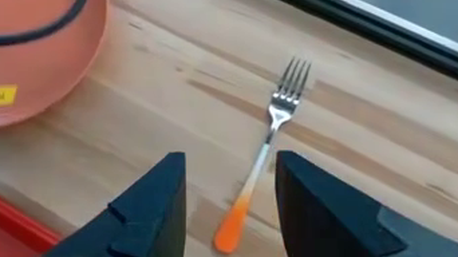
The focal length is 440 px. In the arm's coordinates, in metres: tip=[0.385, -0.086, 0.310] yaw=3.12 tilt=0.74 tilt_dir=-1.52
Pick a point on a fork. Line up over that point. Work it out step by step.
Fork: pixel (291, 84)
Where the gripper would land: (224, 240)
Offset right in the picture ≈ 0.074 m
Offset up in the picture ≈ 0.158 m
Picture right, in the arm's axes = (cos(yaw), sin(yaw)) = (cos(3.12), sin(3.12)) = (-1.000, 0.022)
Picture up, in the arm's axes = (-sin(yaw), cos(yaw)) = (-0.022, -1.000)
Move = offset right × picture right + offset up × picture up = 0.074 × (-1.000, 0.022) + 0.158 × (-0.022, -1.000) = (-0.077, -0.156) m
Goal = tip + move = (0.385, -0.086) + (-0.077, -0.156) = (0.308, -0.242) m
Distance to move = √((-0.077)² + (-0.156)²) = 0.174 m
Lined up to begin with (within 0.02 m)? 0.174 ≥ 0.02, so no
